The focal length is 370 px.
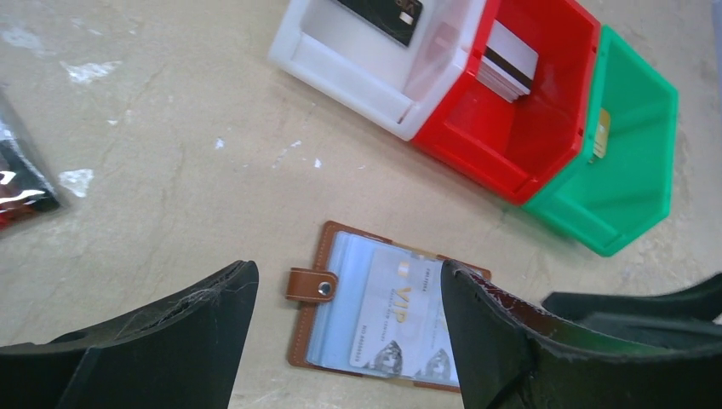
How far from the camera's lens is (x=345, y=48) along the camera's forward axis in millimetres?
306

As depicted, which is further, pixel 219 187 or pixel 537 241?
pixel 537 241

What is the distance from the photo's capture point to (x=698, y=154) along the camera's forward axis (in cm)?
52.0

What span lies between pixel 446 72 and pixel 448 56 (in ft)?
0.048

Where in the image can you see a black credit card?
(383, 13)

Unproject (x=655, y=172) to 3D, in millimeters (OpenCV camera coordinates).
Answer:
(273, -34, 342)

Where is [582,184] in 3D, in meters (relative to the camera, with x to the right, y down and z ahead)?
(0.240, -0.026, 0.403)

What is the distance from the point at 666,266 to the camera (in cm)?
44.5

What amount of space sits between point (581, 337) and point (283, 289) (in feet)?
0.694

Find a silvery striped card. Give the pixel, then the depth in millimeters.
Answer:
(511,68), 351 millimeters

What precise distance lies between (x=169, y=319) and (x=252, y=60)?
235 mm

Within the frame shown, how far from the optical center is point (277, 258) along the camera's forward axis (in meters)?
0.257

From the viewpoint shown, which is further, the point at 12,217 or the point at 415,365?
the point at 415,365

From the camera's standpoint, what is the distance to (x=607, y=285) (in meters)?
0.396

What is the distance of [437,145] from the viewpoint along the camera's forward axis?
28.5cm

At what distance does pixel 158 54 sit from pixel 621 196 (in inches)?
16.63

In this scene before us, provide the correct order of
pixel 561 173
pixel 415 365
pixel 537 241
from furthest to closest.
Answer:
1. pixel 537 241
2. pixel 561 173
3. pixel 415 365

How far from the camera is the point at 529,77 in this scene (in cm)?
35.8

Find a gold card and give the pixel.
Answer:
(602,135)

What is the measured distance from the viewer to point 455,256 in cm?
32.0
